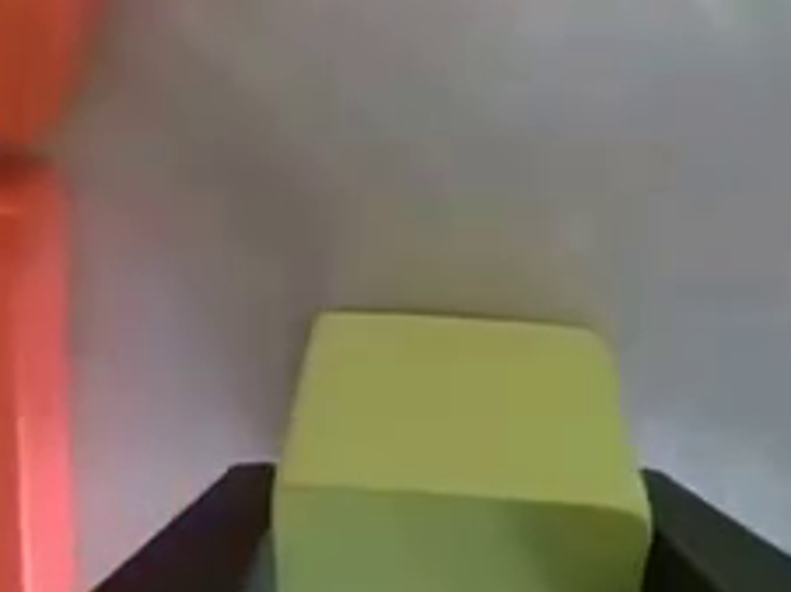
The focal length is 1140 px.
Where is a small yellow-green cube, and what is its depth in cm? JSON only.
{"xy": [460, 481], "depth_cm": 8.8}
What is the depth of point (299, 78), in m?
0.11
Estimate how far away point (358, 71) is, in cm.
10.5
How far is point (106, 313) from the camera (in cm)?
12.0
